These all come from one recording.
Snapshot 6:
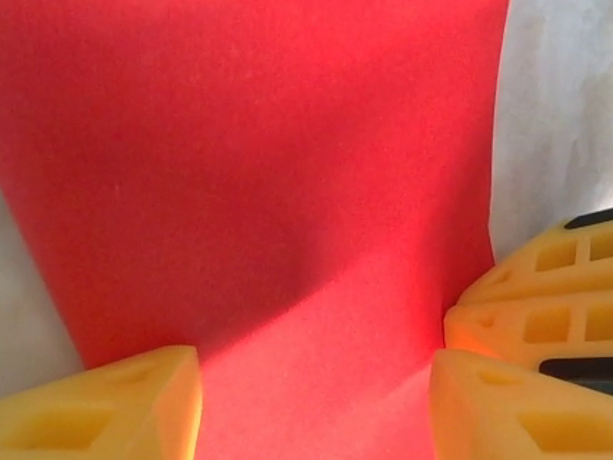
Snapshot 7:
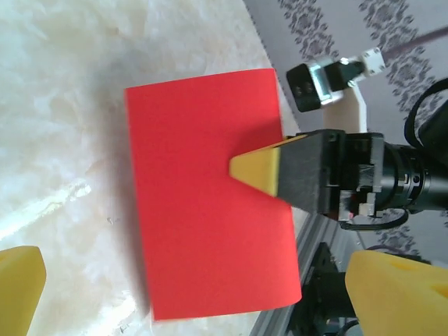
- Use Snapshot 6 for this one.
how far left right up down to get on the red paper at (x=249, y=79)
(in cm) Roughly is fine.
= left 1 and up 4
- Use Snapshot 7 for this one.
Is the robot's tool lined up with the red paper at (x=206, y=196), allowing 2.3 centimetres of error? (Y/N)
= N.
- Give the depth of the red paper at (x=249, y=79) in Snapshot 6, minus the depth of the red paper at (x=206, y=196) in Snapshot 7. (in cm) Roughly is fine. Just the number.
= -13
